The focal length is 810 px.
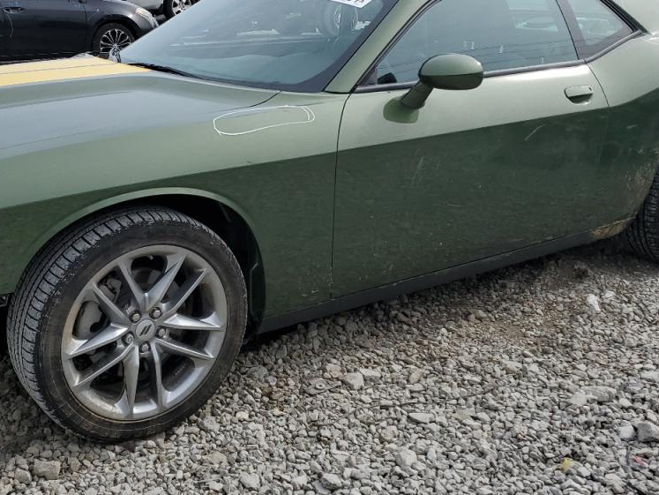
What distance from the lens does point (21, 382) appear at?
2.47 meters

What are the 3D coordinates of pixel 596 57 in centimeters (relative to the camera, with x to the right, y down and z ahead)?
(119, -85, 365)

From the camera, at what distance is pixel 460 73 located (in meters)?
2.81

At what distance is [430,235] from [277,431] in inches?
37.4

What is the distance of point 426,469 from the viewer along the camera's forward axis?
2612mm

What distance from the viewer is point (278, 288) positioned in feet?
9.34

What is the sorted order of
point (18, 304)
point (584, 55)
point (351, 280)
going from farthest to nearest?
1. point (584, 55)
2. point (351, 280)
3. point (18, 304)

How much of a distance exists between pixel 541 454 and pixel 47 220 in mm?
1719

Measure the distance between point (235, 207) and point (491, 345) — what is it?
4.40ft

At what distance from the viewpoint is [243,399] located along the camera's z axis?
116 inches

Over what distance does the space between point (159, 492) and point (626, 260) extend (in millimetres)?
2845

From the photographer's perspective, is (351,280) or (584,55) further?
(584,55)

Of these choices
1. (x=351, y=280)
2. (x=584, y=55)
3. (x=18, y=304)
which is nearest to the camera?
(x=18, y=304)

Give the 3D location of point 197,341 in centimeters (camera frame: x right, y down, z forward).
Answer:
(-45, 31, 274)

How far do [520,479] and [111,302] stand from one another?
1.38m

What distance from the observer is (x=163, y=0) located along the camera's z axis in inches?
601

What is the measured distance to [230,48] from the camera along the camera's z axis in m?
3.32

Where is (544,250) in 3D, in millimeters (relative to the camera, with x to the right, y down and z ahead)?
(944, 8, 3638)

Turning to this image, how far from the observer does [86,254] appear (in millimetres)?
2359

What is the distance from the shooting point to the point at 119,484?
2.48 m

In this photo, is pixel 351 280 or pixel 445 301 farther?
pixel 445 301

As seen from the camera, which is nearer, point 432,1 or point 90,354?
point 90,354

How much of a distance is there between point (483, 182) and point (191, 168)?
1.24 meters
